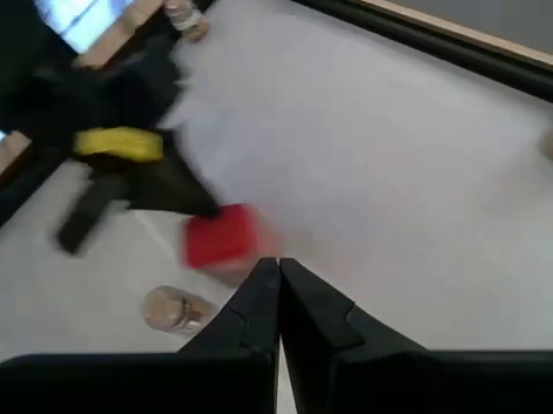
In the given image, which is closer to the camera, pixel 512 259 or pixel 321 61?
pixel 512 259

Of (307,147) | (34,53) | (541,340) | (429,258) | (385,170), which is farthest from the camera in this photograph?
(307,147)

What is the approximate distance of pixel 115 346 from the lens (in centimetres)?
39.6

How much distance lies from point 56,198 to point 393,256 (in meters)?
0.461

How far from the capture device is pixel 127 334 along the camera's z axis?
0.397 meters

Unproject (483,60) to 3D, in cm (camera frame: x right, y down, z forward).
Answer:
(19.4, -13.8, 37.7)

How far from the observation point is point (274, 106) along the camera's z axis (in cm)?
45.6

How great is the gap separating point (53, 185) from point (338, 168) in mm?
421

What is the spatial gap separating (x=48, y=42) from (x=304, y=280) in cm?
18.1

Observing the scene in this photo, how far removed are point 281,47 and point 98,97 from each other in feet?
0.990

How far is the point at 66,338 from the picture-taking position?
421 mm

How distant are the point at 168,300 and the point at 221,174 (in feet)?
0.548

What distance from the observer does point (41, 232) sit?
50.8 cm

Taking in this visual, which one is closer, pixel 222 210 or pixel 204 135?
pixel 222 210

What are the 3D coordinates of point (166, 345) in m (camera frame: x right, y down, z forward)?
(-0.112, 0.140, 0.377)

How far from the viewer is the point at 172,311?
1.083 ft

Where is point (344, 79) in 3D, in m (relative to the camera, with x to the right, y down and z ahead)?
(0.075, -0.143, 0.436)

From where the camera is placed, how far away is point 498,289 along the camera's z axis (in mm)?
306

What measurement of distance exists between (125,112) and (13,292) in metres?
0.378

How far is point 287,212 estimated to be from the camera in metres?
0.393

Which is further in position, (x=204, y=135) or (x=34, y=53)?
(x=204, y=135)

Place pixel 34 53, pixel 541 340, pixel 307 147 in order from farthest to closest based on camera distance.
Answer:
pixel 307 147
pixel 541 340
pixel 34 53

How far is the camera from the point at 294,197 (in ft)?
1.303
